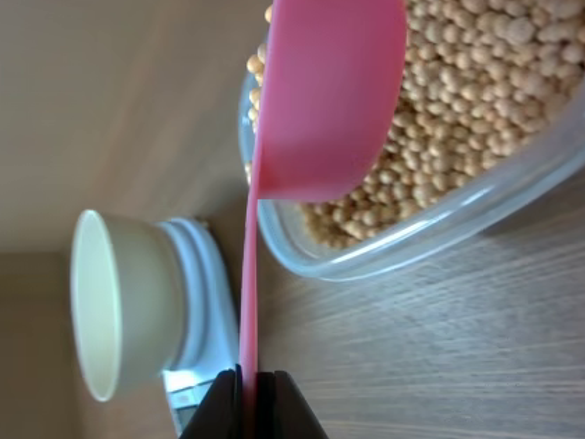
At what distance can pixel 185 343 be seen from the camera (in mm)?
371

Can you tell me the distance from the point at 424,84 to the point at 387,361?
14.8 centimetres

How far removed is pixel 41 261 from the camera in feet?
3.549

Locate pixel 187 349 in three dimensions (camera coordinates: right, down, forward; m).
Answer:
(-0.089, 0.109, 0.373)

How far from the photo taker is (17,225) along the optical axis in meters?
0.923

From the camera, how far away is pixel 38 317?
1.033 meters

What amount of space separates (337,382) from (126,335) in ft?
0.509

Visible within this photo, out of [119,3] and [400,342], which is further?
[119,3]

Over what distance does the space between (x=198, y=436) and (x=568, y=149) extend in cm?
10.9

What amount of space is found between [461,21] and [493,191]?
3.12 inches

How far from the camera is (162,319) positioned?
34.5cm

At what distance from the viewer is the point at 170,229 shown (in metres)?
0.399

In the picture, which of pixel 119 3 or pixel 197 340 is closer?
pixel 197 340

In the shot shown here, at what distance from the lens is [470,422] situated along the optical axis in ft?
0.698

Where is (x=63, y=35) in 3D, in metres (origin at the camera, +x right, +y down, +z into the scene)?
(-0.274, -0.220, 0.519)

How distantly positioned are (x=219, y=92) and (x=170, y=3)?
0.546ft

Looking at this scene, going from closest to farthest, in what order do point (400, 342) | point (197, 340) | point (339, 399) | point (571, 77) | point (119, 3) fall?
point (571, 77) < point (400, 342) < point (339, 399) < point (197, 340) < point (119, 3)

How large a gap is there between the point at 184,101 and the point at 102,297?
22.3 centimetres

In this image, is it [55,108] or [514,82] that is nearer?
[514,82]

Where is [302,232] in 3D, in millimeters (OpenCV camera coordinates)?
(4, 6, 207)

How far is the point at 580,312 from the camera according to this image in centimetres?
17.7

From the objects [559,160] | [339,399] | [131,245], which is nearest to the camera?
[559,160]

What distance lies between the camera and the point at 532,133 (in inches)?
6.13
